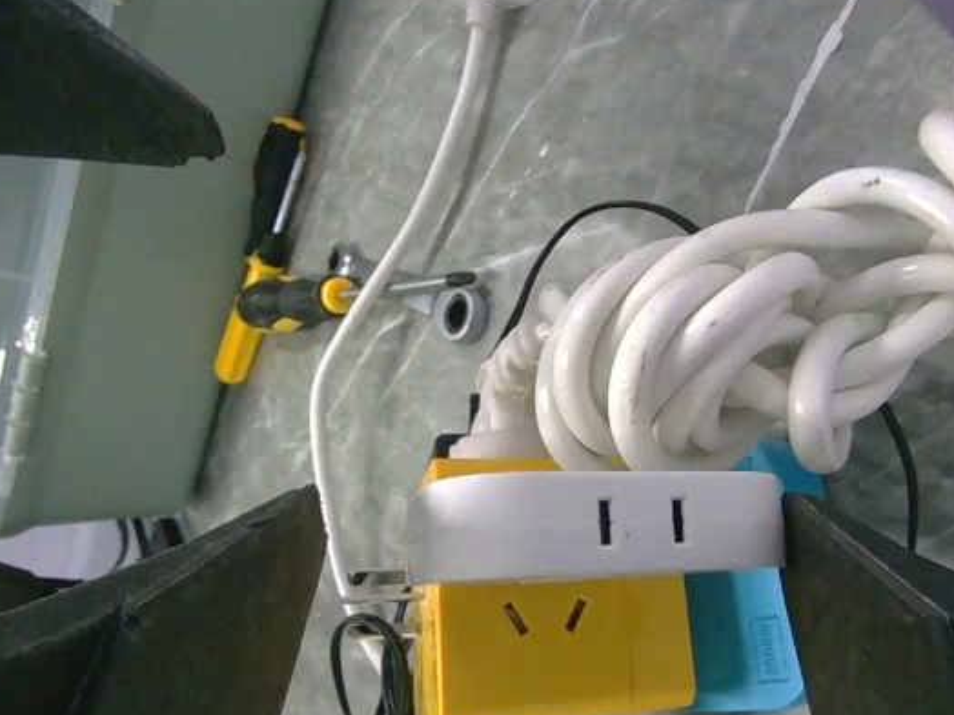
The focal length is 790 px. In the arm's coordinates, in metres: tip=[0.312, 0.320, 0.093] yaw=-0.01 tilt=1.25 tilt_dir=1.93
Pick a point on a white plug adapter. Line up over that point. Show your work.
White plug adapter: at (521, 523)
Going straight down, the gripper lands at: (551, 508)
Error right in the image: about 0.018 m, ignoring height (the point only appears left of the landing spot because of the viewpoint)
Error up in the image: about -0.005 m
Image right, in the arm's axes = (cos(yaw), sin(yaw)) = (cos(-0.01), sin(-0.01)) = (1.000, -0.010)
Image up, in the arm's axes = (-sin(yaw), cos(yaw)) = (0.010, 1.000)
Move = error right * image right + error up * image up = 0.018 * (1.000, -0.010) + (-0.005) * (0.010, 1.000) = (0.018, -0.005) m
Target = tip + move = (0.312, 0.320) + (0.018, -0.005) = (0.330, 0.315) m
Distance to move = sqrt(0.018^2 + (-0.005)^2) = 0.019 m
Lined up before moving (within 0.02 m)? 0.019 < 0.02, so yes
